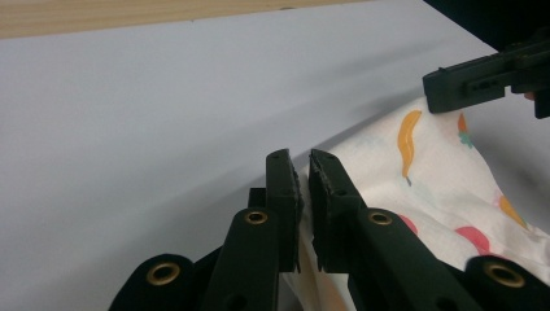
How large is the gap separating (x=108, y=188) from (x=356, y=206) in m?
0.113

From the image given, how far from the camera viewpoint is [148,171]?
0.140m

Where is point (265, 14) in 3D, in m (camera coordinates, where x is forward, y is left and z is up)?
(0.271, 0.009, 0.136)

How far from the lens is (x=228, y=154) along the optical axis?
0.159 meters

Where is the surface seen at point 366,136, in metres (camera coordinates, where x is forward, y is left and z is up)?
(0.167, -0.054, 0.011)

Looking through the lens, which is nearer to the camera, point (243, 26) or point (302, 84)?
point (302, 84)

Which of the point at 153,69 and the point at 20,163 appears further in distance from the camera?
the point at 153,69

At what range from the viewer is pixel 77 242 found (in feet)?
0.369

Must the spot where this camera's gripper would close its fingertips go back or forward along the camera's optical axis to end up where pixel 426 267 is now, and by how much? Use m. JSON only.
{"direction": "back", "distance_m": 0.063}

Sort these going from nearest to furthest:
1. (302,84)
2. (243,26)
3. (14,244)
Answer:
(14,244) → (302,84) → (243,26)

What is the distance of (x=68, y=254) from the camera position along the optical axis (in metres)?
0.109

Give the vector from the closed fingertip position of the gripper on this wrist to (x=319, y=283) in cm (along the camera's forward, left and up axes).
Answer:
(-2.7, -0.4, -3.2)

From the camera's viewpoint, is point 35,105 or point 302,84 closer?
point 35,105

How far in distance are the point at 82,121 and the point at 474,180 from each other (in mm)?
231

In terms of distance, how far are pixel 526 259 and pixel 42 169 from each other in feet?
0.785

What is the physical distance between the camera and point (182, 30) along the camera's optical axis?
0.218 m

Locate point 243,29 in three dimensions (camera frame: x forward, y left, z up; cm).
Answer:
(24.4, 2.8, 11.0)

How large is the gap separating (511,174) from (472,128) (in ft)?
0.159

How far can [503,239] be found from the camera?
6.04 inches

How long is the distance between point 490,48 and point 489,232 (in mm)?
354

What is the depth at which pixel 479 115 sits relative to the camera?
265 millimetres

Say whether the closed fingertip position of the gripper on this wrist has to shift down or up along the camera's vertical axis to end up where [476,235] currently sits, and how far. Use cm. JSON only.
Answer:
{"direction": "down", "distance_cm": 3.4}

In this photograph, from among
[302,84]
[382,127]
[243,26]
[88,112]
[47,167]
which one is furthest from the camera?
[243,26]

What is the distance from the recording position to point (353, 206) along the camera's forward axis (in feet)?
0.241

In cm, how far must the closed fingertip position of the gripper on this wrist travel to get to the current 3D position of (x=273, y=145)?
6.2

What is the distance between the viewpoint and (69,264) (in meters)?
0.107

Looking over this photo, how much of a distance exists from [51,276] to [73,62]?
126mm
